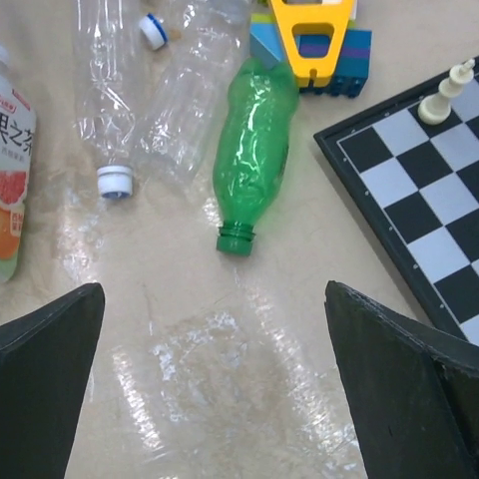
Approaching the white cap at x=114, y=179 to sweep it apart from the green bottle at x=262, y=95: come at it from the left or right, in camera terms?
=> right
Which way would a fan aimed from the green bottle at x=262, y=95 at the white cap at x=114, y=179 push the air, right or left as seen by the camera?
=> left
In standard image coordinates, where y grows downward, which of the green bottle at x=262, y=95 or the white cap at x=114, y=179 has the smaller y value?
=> the green bottle
